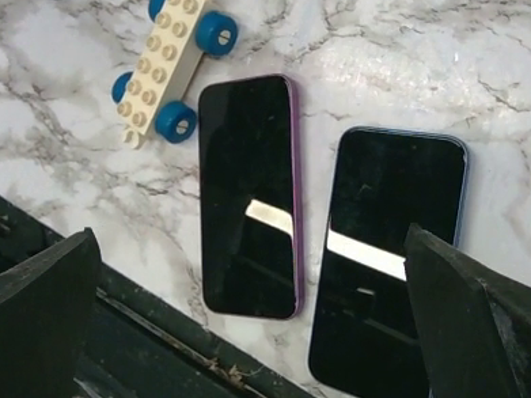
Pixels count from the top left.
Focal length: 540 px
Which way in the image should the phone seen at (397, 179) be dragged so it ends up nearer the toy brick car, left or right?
left

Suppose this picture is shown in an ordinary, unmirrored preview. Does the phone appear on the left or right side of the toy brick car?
right

